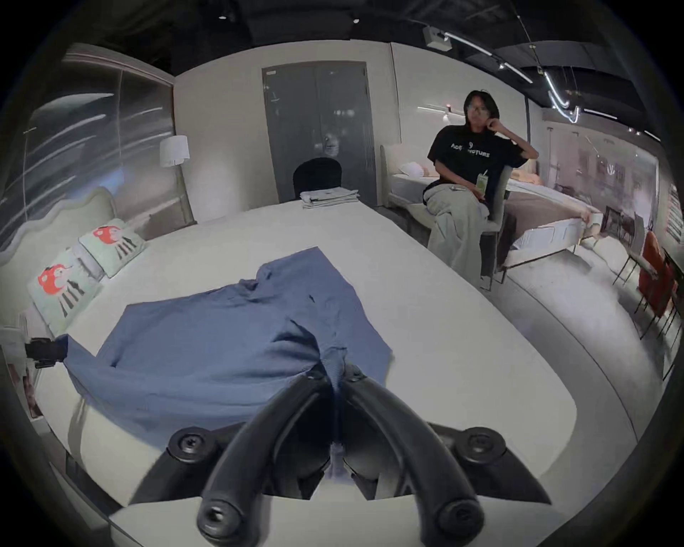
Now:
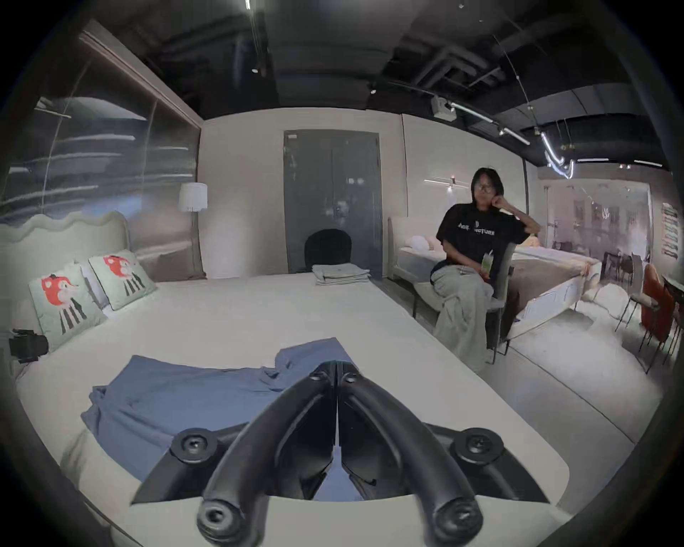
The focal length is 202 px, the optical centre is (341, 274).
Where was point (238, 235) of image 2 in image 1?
[225, 180]
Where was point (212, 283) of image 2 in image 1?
[202, 225]
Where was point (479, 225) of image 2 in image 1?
[473, 147]
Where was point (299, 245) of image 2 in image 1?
[288, 179]
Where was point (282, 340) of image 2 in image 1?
[265, 257]
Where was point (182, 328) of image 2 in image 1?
[172, 269]
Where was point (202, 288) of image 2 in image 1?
[192, 231]
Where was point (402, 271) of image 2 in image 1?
[396, 198]
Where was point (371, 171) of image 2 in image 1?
[359, 101]
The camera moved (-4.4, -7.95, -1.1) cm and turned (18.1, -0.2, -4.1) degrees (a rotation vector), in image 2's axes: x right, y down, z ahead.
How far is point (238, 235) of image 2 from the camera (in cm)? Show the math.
In image 1: (225, 180)
Lens distortion: too large to triangulate
Depth ≈ 268.6 cm
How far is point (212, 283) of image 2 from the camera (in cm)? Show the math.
In image 1: (202, 225)
Lens distortion: too large to triangulate
Depth ≈ 115.3 cm
